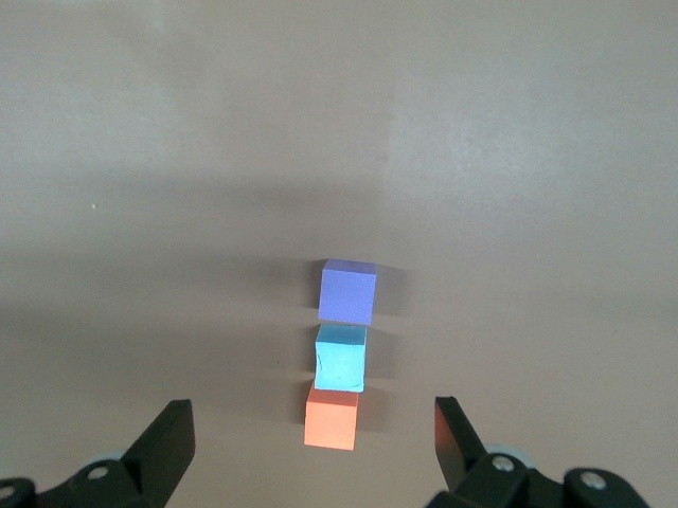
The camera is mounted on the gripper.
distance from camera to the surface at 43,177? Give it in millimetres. About 524 millimetres.
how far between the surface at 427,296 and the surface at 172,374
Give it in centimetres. About 36.6 centimetres.
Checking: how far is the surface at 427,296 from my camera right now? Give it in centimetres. About 51.3 centimetres.
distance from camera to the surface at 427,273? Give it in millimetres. About 507 millimetres.
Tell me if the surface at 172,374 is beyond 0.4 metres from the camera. Yes.
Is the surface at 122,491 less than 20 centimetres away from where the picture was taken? Yes.
